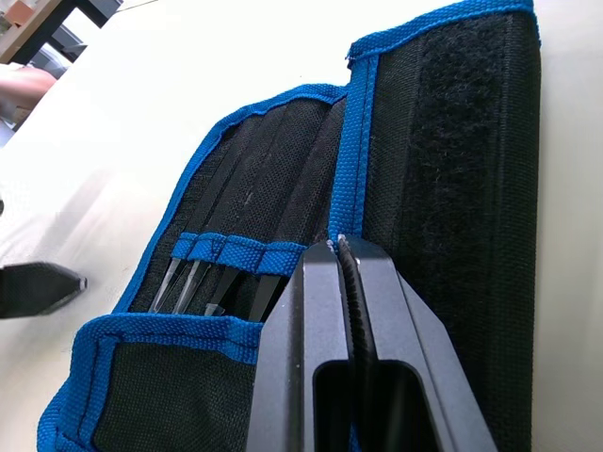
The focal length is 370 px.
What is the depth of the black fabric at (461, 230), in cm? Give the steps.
Physical span ≈ 4.3 cm
Edge pixels: (364, 228), (534, 233)
Span in the image = √((534 − 364)² + (233 − 228)²) = 170 px
Depth = focal length × physical span / span in the image = 370 × 4.3 / 170 = 9.4 cm
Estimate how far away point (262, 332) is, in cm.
6.5
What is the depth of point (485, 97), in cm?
10.6
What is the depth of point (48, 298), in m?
0.179
